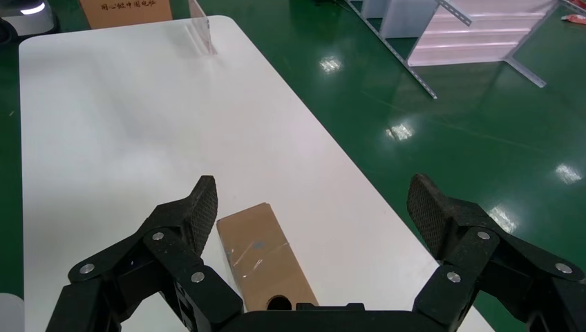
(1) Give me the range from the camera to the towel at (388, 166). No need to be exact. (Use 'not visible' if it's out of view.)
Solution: not visible
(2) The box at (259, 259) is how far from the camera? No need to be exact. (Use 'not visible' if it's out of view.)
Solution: 9 inches
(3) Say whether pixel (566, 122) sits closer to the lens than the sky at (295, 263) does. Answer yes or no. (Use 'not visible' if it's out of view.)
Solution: not visible
